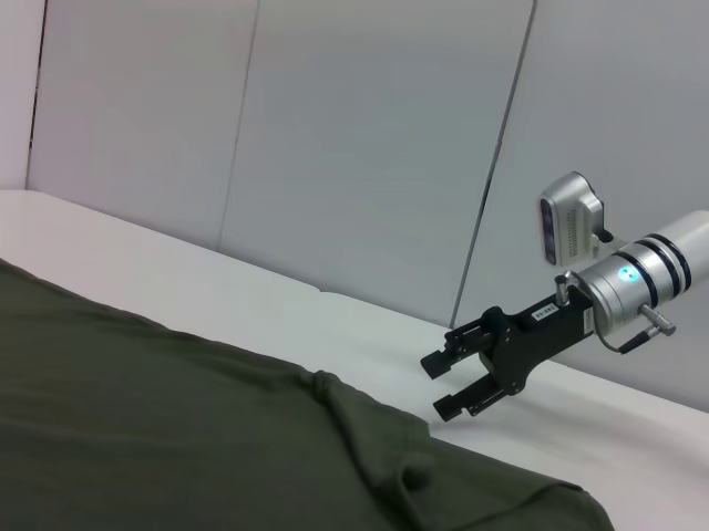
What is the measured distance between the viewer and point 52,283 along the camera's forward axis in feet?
2.346

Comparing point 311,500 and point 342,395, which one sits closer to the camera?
point 311,500

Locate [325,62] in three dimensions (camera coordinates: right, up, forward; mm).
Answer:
(-30, 286, 931)

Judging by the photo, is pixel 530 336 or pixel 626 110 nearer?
pixel 530 336

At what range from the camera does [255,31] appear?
969mm

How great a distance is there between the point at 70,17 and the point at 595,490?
101.9cm

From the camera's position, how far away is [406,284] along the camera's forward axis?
0.919 metres

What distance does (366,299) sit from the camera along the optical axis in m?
0.942

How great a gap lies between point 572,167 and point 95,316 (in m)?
0.565

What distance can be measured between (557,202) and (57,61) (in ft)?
2.891

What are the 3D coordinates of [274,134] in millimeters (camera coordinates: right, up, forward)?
(-105, 196, 974)

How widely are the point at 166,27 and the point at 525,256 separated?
2.063 feet

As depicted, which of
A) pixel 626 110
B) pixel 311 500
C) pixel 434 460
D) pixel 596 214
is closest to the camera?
pixel 311 500

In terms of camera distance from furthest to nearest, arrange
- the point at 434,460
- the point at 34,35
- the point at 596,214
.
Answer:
1. the point at 34,35
2. the point at 596,214
3. the point at 434,460

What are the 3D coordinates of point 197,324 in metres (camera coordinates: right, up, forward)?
(-0.155, -0.057, 0.705)

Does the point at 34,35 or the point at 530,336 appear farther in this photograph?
the point at 34,35

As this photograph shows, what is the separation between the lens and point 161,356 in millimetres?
600

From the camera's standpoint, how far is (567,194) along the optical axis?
1.898ft

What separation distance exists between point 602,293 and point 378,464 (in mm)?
229

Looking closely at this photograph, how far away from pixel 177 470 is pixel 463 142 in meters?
0.584

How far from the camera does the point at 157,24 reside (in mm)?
1028

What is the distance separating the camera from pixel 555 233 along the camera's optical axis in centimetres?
59.1

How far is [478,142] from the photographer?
0.861 m
